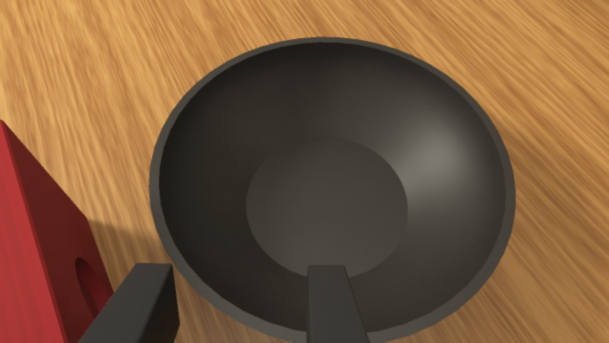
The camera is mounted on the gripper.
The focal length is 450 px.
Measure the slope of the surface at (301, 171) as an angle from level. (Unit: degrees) 0°.
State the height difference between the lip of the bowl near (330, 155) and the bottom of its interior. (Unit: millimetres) 24 mm.
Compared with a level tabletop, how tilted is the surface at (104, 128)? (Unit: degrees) 0°.
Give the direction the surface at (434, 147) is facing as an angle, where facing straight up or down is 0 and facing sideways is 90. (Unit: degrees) 42°.
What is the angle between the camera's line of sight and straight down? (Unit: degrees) 33°.
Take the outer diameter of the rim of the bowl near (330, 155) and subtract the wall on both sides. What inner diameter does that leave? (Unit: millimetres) 95 mm.
